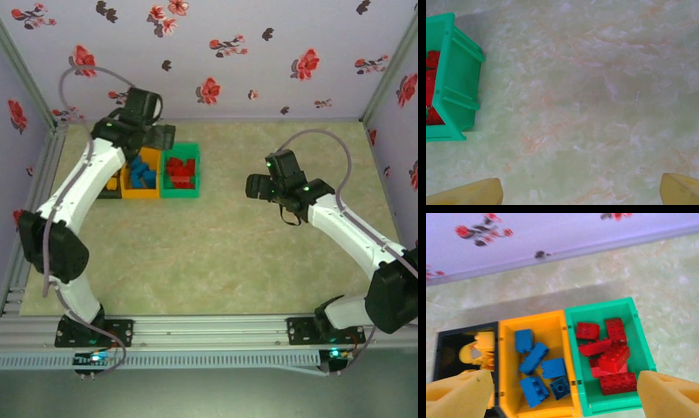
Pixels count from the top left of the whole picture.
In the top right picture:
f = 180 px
Exercise: find the lateral displacement from the fingertips to the green bin near (458, 70). In m, please.
Answer: Left: 0.178 metres
how far do the fingers have to go forward to get to the green bin near (458, 70)
In m, please.
Answer: 0.202 metres
How much up-down offset separates the green bin near (458, 70) from the TCP's approach line in the tool frame (m)?
Answer: Up: 0.016 metres
